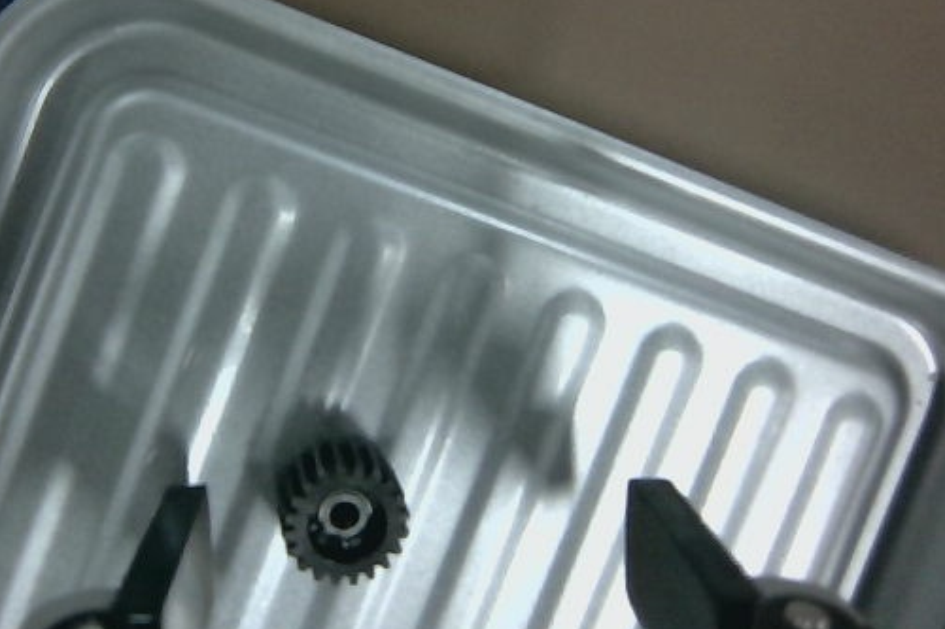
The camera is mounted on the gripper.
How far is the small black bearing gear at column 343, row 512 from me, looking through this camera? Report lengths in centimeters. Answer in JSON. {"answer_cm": 15.0}
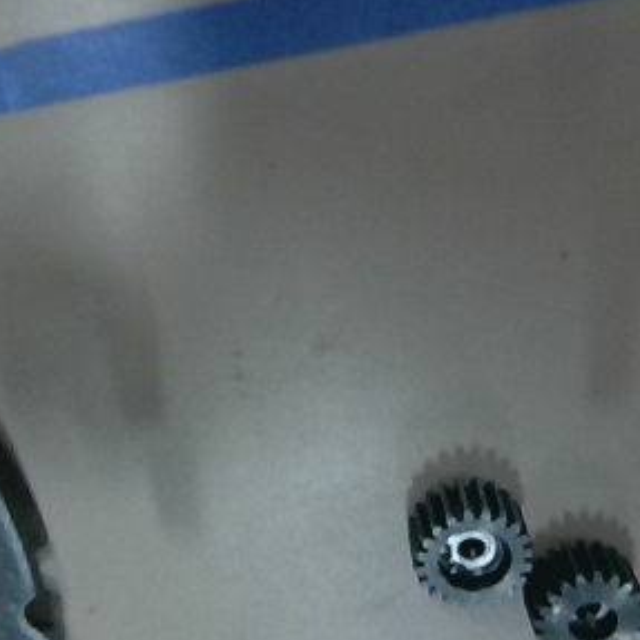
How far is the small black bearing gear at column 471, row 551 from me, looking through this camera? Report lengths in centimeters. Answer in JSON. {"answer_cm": 19.0}
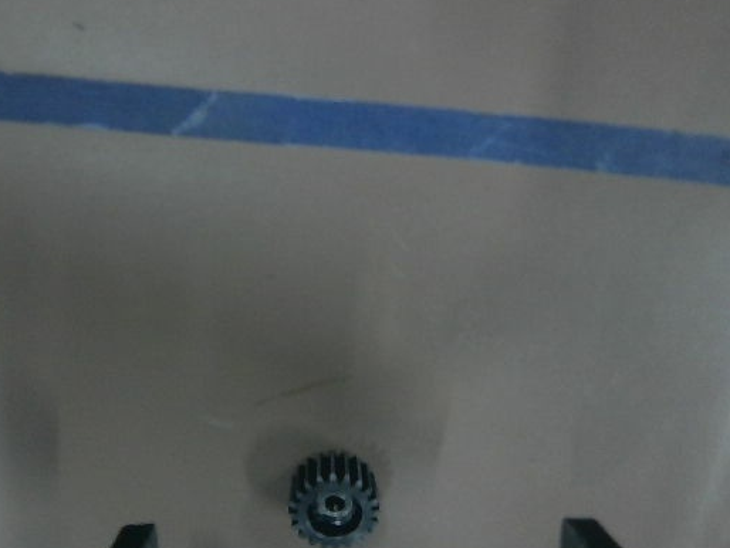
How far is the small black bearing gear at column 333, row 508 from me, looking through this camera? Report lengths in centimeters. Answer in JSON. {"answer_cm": 16.1}
